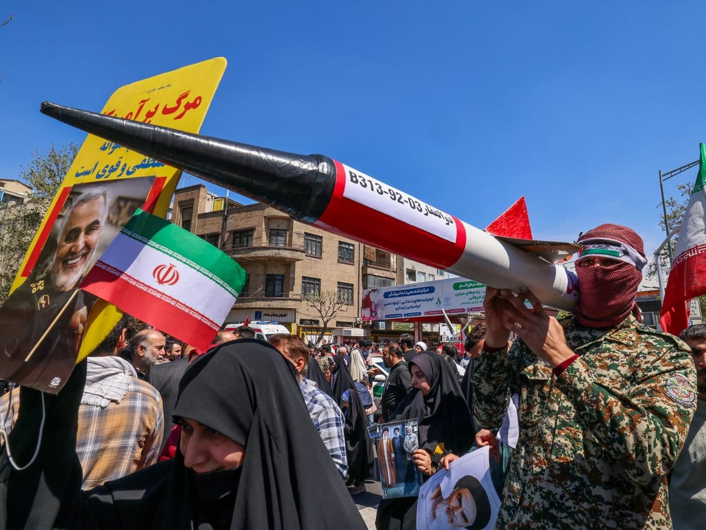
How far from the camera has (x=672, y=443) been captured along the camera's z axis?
1.52 metres

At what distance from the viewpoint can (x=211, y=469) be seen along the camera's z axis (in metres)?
1.50

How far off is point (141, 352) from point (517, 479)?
172 inches

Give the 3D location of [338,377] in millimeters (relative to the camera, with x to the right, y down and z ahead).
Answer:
(-259, 2018, 8027)

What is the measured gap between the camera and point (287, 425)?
1480 millimetres

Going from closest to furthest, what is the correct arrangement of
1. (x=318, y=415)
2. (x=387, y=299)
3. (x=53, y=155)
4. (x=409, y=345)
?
(x=318, y=415) → (x=409, y=345) → (x=53, y=155) → (x=387, y=299)

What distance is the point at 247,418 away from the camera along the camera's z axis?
1.49 meters

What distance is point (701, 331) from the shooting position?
3.08m

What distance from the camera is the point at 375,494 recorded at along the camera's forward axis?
6500mm

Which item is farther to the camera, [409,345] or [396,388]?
[409,345]

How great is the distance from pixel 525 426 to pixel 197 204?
42.2 m

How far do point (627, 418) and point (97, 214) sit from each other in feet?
6.38

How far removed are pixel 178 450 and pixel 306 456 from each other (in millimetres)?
543

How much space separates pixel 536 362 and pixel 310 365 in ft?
18.3

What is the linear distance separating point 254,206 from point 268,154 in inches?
1535

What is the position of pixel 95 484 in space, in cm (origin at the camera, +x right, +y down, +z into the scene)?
(-132, 112, 229)

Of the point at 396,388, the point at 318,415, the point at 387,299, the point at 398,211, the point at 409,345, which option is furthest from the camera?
the point at 387,299

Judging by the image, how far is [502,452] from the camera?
2.80 m

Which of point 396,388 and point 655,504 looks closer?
point 655,504

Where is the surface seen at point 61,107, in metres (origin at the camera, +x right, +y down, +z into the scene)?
(-0.79, -0.43, 1.21)

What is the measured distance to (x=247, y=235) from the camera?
130ft

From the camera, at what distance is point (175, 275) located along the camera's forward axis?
53.8 inches

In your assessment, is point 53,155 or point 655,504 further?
point 53,155
